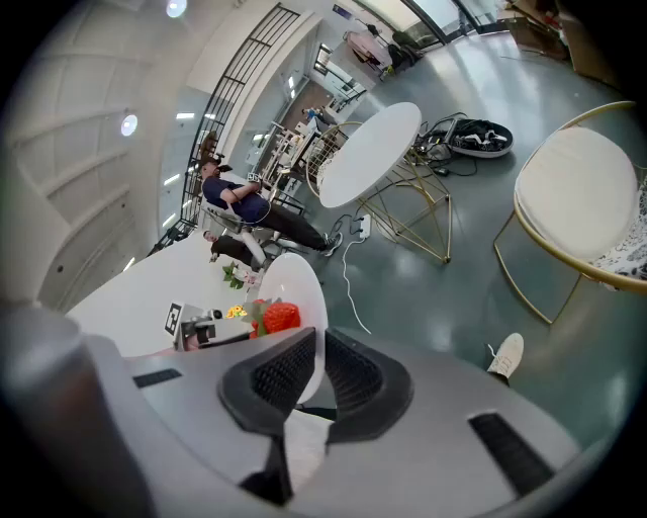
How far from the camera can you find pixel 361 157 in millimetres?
472

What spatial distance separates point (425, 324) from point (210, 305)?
3.29 metres

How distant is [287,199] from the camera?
365.3cm

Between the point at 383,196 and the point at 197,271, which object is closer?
the point at 383,196

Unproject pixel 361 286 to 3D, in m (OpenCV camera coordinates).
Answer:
(0.297, 0.228, 1.135)

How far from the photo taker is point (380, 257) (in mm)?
1083

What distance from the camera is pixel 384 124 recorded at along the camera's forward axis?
41.2 cm

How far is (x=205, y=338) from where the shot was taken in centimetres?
17.4

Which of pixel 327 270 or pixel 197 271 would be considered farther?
pixel 197 271

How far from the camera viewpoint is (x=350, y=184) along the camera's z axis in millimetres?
460

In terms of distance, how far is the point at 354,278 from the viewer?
1231mm

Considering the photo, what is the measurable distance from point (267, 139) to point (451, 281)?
5.60m

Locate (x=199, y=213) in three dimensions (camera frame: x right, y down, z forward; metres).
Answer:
(-4.463, -1.564, 4.575)

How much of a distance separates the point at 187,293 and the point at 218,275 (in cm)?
73.4

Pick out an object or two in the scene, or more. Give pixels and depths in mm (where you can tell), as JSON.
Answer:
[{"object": "strawberry", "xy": [279, 316], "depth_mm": 139}, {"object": "plate", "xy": [300, 294]}]

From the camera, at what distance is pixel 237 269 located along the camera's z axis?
1.19 meters

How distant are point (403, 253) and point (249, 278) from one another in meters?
1.17

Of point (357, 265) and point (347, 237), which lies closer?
point (357, 265)
